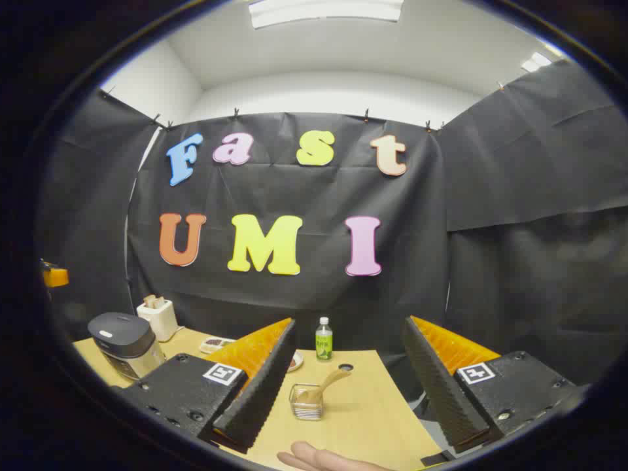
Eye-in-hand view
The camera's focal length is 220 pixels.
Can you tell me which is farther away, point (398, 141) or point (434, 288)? point (398, 141)
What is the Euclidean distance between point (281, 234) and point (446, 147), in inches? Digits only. 40.9
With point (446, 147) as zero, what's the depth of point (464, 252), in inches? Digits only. -5.5
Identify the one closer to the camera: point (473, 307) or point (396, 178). point (473, 307)
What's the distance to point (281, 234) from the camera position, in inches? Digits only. 37.9
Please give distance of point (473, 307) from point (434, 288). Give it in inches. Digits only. 9.3
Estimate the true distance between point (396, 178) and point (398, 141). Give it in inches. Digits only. 10.8
